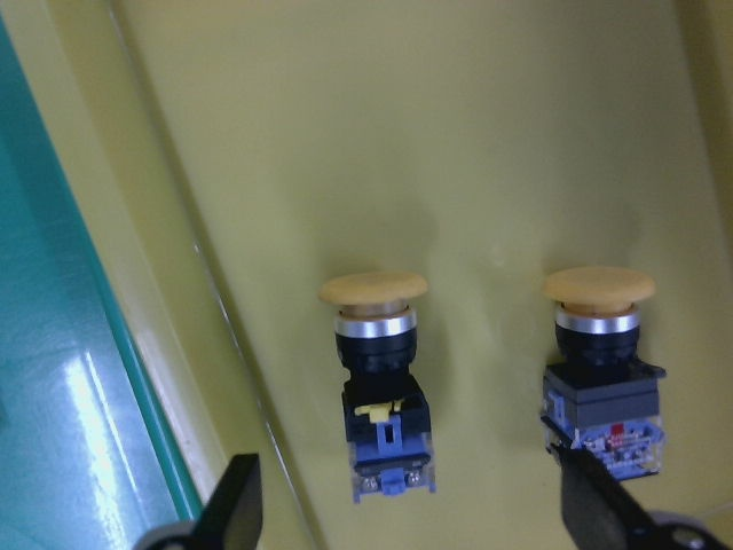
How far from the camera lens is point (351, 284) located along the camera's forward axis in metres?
0.189

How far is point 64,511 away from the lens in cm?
20.9

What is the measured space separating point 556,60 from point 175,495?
0.224 meters

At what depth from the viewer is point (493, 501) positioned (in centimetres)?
22.9

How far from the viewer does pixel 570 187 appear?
8.41 inches

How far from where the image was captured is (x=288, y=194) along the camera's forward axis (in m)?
0.203

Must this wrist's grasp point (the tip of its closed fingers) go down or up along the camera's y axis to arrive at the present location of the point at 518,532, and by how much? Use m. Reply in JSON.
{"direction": "down", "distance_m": 0.054}

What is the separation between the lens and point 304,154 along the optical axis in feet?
0.661

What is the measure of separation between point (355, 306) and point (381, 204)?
0.047 metres

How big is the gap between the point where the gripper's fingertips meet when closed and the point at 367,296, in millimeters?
55

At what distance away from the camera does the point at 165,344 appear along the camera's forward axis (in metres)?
0.177

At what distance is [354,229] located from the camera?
8.15 inches

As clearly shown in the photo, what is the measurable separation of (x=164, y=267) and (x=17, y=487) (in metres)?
0.112

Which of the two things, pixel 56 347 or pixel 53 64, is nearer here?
pixel 53 64

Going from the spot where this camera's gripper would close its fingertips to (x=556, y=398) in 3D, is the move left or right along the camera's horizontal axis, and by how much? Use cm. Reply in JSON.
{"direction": "right", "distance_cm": 6.1}

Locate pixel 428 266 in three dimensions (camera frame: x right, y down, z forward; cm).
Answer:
(2.4, -0.3, 21.2)

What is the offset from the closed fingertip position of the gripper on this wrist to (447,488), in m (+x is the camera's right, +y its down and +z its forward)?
(0.021, 0.033, 0.065)

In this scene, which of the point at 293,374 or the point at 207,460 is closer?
the point at 207,460

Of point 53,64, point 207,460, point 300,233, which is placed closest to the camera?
point 53,64

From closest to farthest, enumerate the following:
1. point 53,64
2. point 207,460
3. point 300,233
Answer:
1. point 53,64
2. point 207,460
3. point 300,233

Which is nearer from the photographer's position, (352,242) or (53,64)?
(53,64)

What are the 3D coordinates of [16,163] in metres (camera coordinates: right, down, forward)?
(-0.127, -0.040, 0.191)

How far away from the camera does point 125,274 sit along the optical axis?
0.172m

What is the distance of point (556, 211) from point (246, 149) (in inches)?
4.87

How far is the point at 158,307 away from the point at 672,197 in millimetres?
203

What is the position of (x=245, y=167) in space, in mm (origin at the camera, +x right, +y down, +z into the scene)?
(-46, -40, 200)

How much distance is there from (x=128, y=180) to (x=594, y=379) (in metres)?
0.177
